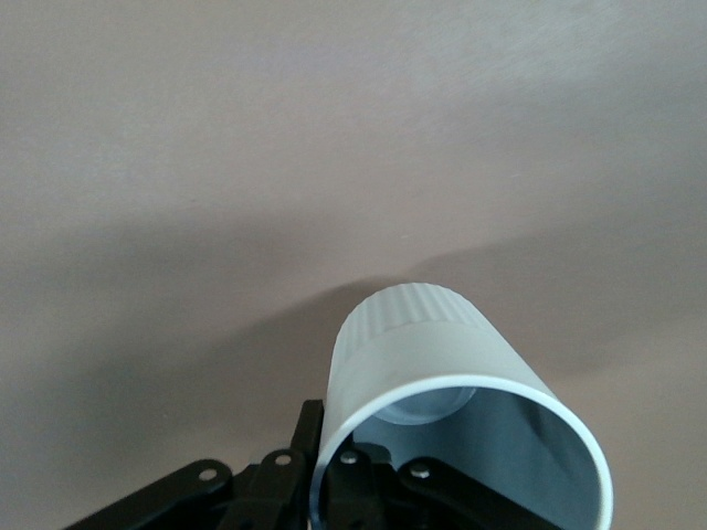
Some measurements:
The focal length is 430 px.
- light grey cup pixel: (425, 353)
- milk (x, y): no milk in this image
